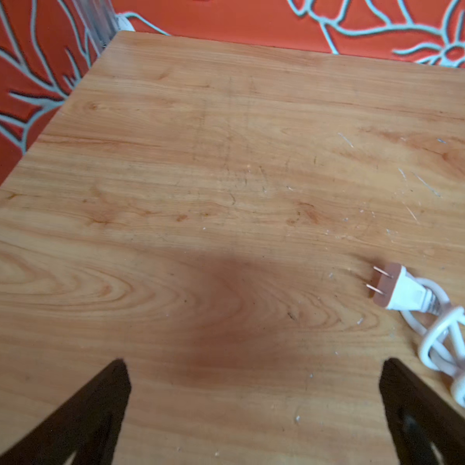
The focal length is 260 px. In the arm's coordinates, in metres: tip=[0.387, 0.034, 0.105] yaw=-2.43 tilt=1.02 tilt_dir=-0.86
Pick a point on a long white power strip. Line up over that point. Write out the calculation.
Long white power strip: pixel (407, 294)
Going straight down, the gripper lands at: (252, 385)
Gap right in the picture ≈ 0.106 m
Gap up in the picture ≈ 0.048 m
Picture right, in the arm's axes = (cos(yaw), sin(yaw)) = (cos(-2.43), sin(-2.43)) = (-0.757, -0.653)
Picture up, in the arm's axes = (-sin(yaw), cos(yaw)) = (0.653, -0.757)
Move = gap right * picture right + gap up * picture up = 0.106 * (-0.757, -0.653) + 0.048 * (0.653, -0.757) = (-0.049, -0.106) m
New position = tip + move = (0.387, 0.034) + (-0.049, -0.106) = (0.338, -0.072) m
Length of the move = sqrt((-0.049)^2 + (-0.106)^2) = 0.117 m
Lined up to begin with (within 0.02 m)? 0.117 >= 0.02, so no
